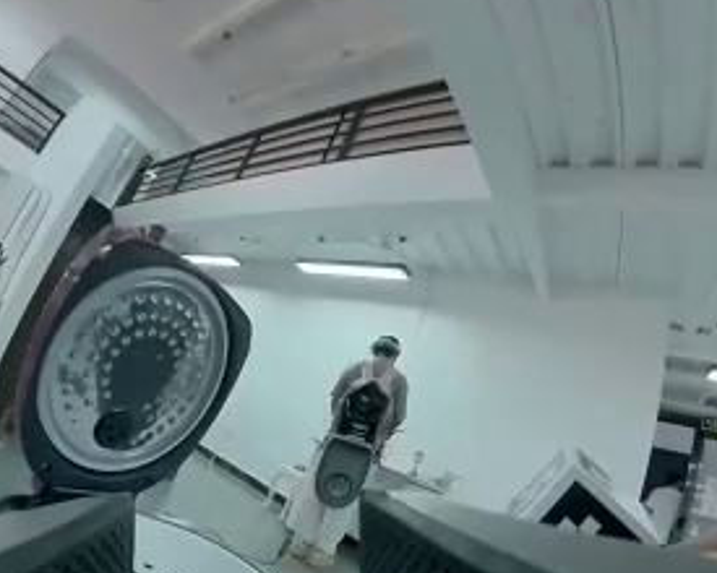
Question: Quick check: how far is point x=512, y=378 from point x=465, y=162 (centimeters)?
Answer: My estimate is 164.5 centimeters.

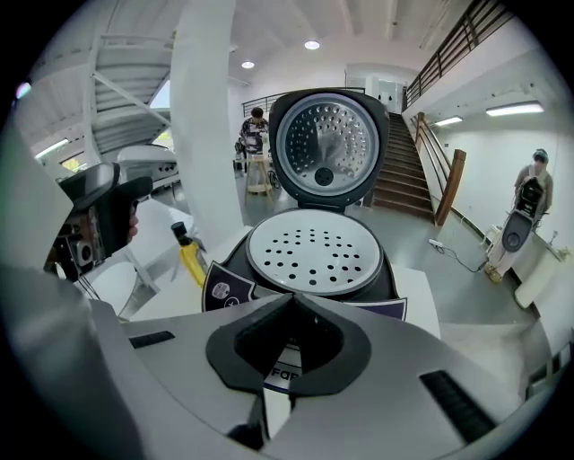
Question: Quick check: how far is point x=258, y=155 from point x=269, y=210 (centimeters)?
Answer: My estimate is 83.0 centimeters.

